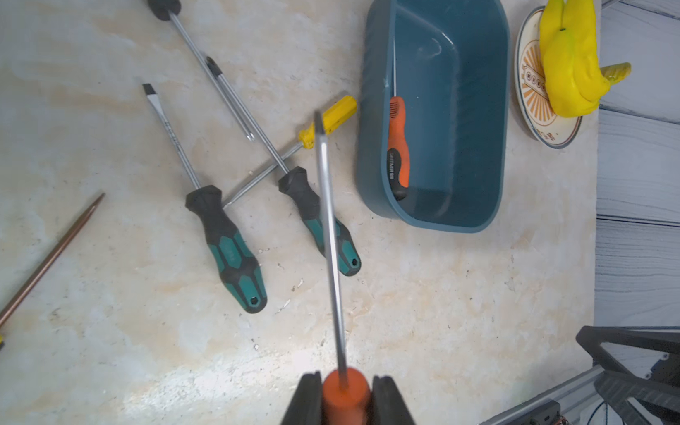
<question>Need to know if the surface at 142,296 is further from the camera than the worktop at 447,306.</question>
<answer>No</answer>
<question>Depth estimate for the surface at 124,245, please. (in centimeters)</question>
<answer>19.7 centimeters</answer>
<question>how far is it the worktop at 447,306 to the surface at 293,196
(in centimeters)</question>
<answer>24.5 centimeters</answer>
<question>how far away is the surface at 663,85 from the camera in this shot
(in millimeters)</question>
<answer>527 millimeters</answer>
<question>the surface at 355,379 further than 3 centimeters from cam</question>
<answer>Yes</answer>
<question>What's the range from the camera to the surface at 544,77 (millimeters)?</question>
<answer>453 millimeters</answer>
